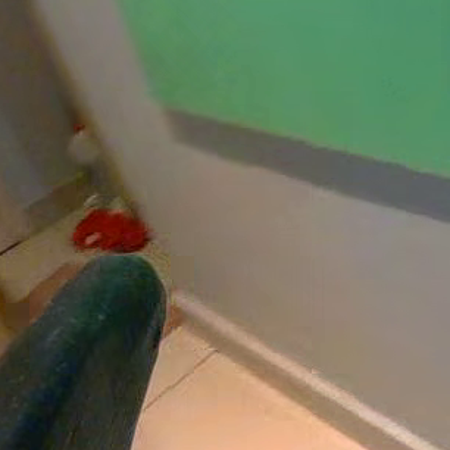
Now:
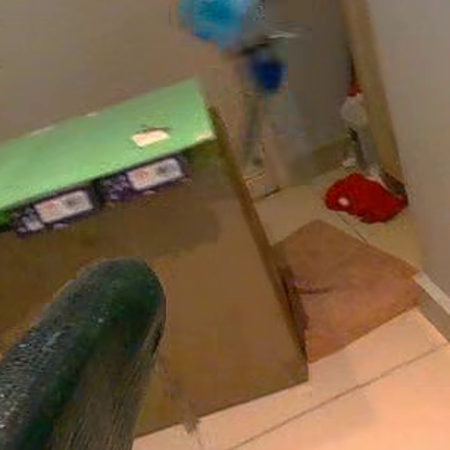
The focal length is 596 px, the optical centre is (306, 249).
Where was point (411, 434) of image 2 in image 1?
[194, 447]
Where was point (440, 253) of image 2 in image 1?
[186, 265]
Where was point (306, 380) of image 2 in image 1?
hidden
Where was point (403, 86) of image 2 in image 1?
[107, 107]
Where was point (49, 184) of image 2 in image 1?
out of view
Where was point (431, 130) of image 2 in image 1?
[143, 146]
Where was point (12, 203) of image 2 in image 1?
out of view
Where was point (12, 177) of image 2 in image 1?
out of view
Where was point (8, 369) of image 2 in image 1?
on the gripper
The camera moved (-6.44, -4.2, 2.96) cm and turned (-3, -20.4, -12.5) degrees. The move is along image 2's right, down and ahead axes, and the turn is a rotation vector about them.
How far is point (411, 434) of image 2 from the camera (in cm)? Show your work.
Same point in image 1: (194, 447)
Lens distortion: small
Without the rotation = (194, 447) rotated by (3, 20.4, 12.5) degrees = (371, 405)
Shift in x = 371 - 411 = -40 px
Pixels from centre = 371 - 306 = 65 px
Depth = (focal length * move right - pixels from centre * move ahead) / shift = (596 * (-6.44) - 65 * 2.96) / (-40) = (-3838.24 - 192.4) / (-40) = -4030.64 / (-40) = 100.8 cm
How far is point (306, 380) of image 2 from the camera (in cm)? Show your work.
Same point in image 1: hidden, so can't triangulate
Depth ≈ 116.1 cm
